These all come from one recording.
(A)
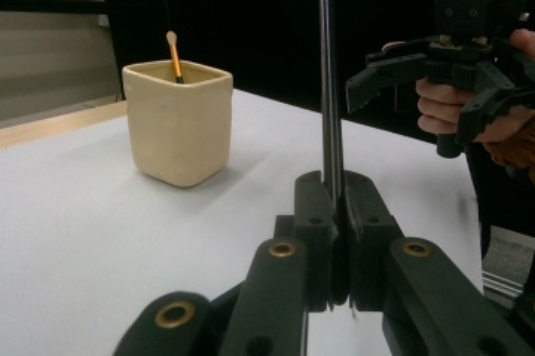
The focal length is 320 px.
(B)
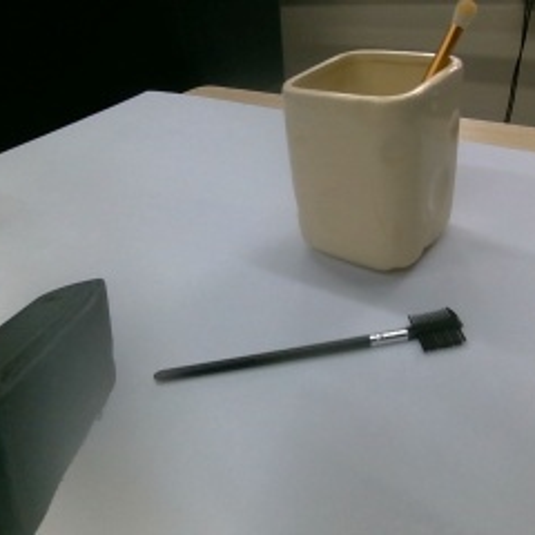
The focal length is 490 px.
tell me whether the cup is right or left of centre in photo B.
Right.
